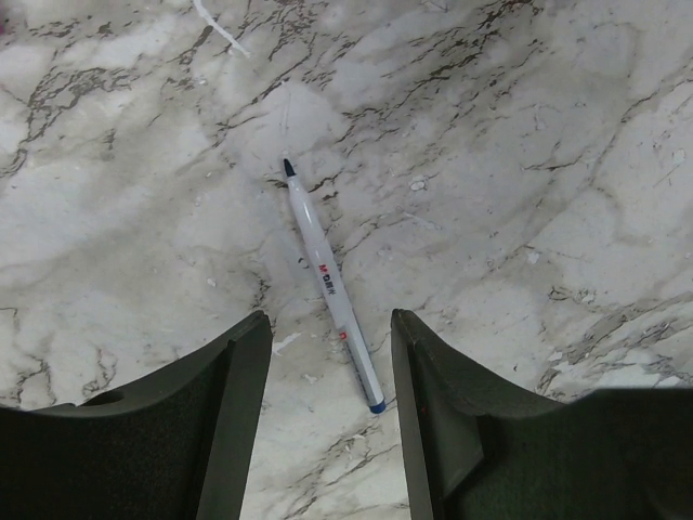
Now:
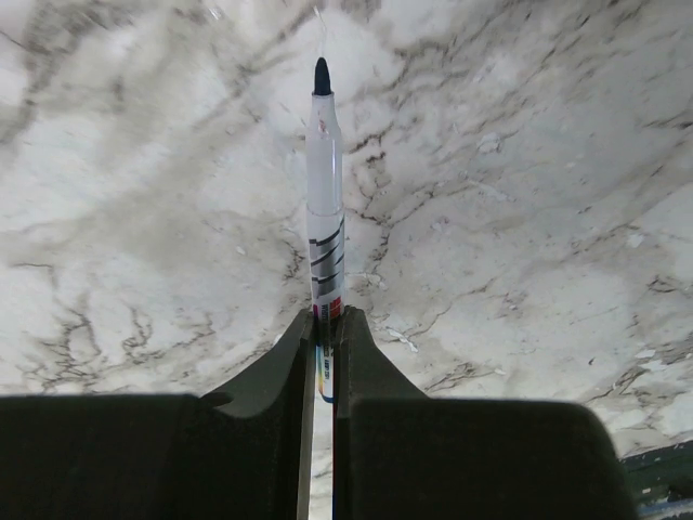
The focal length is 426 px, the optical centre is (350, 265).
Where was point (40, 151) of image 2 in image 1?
[25, 194]
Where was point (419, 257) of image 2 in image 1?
[368, 280]
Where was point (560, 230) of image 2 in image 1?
[477, 251]
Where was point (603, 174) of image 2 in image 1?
[503, 206]
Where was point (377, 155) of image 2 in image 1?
[331, 194]
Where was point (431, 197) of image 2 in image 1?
[376, 228]
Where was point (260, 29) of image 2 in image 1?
[237, 94]
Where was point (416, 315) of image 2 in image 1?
[368, 335]
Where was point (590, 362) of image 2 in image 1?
[515, 368]
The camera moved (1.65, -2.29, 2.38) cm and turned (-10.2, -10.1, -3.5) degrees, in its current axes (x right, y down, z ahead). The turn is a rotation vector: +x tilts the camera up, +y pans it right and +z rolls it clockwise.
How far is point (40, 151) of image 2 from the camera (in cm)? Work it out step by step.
Match in image 1: (25, 194)
Lens distortion: small
Corrected for the turn = (25, 194) rotated by (10.2, 10.1, 3.5) degrees = (126, 108)
Disparity in x = 126 - 40 = 86 px
Pixels from centre = 126 - 350 = -224 px
Depth = (focal length * move right - pixels from centre * move ahead) / disparity = (426 * 1.65 - (-224) * 2.38) / 86 = (702.9 - (-533.12)) / 86 = 1236.02 / 86 = 14.4 cm
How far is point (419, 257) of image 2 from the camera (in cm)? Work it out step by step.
Match in image 1: (368, 280)
Lens distortion: small
Corrected for the turn = (368, 280) rotated by (10.2, 10.1, 3.5) degrees = (447, 207)
Disparity in y = 207 - 257 = -50 px
Pixels from centre = 207 - 265 = -58 px
Depth = (focal length * move down - pixels from centre * move ahead) / disparity = (426 * (-2.29) - (-58) * 2.38) / (-50) = (-975.54 - (-138.04)) / (-50) = -837.5 / (-50) = 16.8 cm
